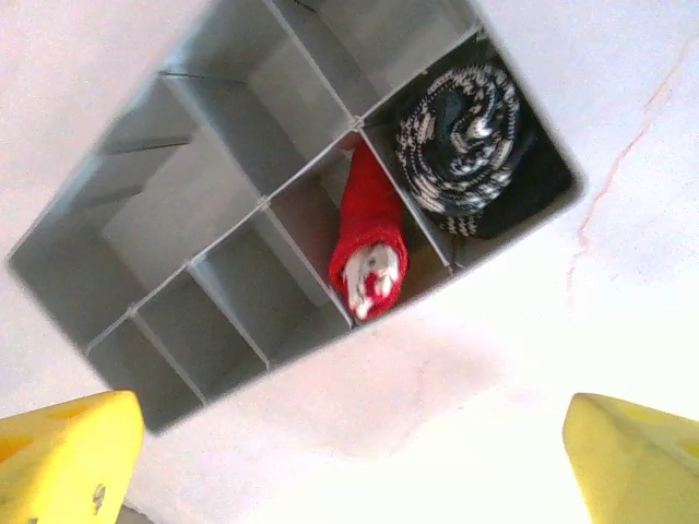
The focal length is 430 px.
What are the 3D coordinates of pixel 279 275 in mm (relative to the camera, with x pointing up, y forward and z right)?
(-9, 298, -47)

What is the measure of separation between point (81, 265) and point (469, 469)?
0.333 m

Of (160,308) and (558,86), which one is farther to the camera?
(160,308)

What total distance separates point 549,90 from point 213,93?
0.179 metres

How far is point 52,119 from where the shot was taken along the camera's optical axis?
326 millimetres

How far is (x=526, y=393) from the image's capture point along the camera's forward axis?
292 millimetres

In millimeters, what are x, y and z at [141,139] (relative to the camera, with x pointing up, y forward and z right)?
(71, 245, -119)

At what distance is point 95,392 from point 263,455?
18.5 cm

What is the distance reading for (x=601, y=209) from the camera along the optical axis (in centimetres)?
24.0

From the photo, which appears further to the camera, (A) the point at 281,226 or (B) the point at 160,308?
(B) the point at 160,308

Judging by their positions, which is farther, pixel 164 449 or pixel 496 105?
pixel 164 449

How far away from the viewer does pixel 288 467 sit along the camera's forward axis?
0.386 metres

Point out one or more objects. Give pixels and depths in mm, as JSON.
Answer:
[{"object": "red sock", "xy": [368, 235], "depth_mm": 193}, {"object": "grey divided organizer", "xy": [185, 207], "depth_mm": 320}]

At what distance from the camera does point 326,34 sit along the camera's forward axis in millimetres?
226

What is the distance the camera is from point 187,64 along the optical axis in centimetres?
20.7

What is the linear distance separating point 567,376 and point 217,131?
0.851ft

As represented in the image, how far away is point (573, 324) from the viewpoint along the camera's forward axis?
0.267 metres

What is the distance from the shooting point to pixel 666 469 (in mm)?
65
